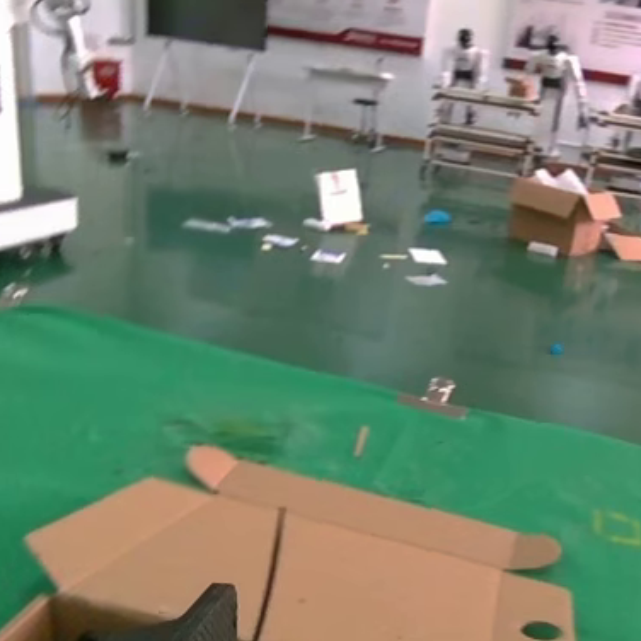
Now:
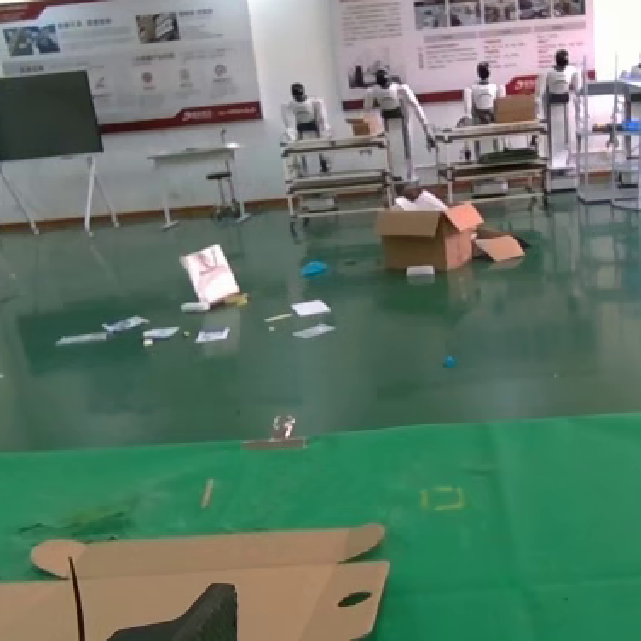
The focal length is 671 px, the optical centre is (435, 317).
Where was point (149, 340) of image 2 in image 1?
[268, 244]
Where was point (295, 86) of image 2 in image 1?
[464, 31]
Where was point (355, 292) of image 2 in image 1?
[470, 251]
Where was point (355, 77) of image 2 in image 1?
[523, 37]
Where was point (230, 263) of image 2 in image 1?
[360, 191]
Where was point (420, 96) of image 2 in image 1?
[584, 71]
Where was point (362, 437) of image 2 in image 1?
[525, 426]
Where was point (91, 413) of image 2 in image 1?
[200, 300]
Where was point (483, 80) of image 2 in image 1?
out of view
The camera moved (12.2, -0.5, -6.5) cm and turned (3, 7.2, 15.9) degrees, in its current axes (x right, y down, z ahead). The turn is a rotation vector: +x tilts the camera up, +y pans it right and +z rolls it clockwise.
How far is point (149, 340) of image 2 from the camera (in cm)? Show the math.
Match in image 1: (268, 244)
Lens distortion: small
Corrected for the turn = (268, 244) rotated by (-3, -7.2, -15.9) degrees = (167, 339)
Disparity in x = 167 − 149 = 18 px
Pixels from centre = 167 − 435 = -268 px
Depth = (focal length × move right − pixels from centre × move ahead) / disparity = (671 × 12.2 − (-268) × (-6.5)) / 18 = (8186.2 − 1742) / 18 = 6444.2 / 18 = 358.0 cm
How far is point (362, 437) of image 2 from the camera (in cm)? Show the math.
Match in image 1: (525, 426)
Lens distortion: small
Corrected for the turn = (525, 426) rotated by (-3, -7.2, -15.9) degrees = (473, 443)
Disparity in x = 473 − 362 = 111 px
Pixels from centre = 473 − 435 = 38 px
Depth = (focal length × move right − pixels from centre × move ahead) / disparity = (671 × 12.2 − 38 × (-6.5)) / 111 = (8186.2 − (-247)) / 111 = 8433.2 / 111 = 76.0 cm
